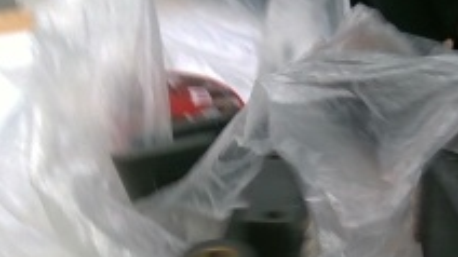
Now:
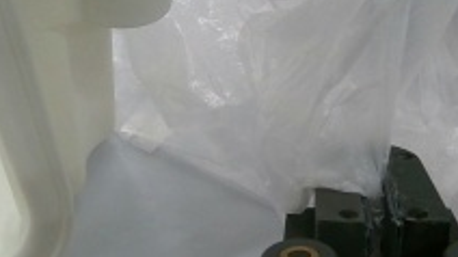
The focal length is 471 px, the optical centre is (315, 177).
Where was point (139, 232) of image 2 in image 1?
out of view
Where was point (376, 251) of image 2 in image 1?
on the gripper
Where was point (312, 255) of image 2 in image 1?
on the gripper
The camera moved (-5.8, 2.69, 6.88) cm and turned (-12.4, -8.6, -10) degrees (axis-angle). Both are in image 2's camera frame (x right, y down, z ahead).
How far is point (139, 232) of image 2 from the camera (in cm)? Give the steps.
In image 1: out of view, so can't triangulate
Estimated depth ≈ 12.0 cm
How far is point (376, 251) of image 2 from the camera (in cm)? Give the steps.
In image 1: it moves with the camera, so can't triangulate
Estimated depth ≈ 8.9 cm
